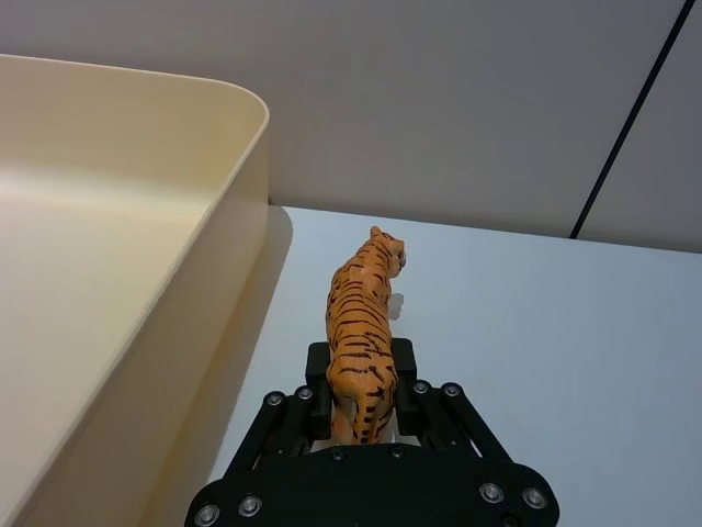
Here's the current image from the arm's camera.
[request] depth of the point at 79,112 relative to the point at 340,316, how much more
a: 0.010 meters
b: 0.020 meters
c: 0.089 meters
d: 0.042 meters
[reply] c
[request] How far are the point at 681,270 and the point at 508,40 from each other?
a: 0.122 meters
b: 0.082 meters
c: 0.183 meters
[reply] c
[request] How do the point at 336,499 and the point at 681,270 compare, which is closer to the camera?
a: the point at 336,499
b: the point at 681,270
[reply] a
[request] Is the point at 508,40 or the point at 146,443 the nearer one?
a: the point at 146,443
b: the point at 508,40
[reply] a
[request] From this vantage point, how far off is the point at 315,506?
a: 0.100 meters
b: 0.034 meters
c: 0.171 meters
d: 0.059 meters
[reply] a
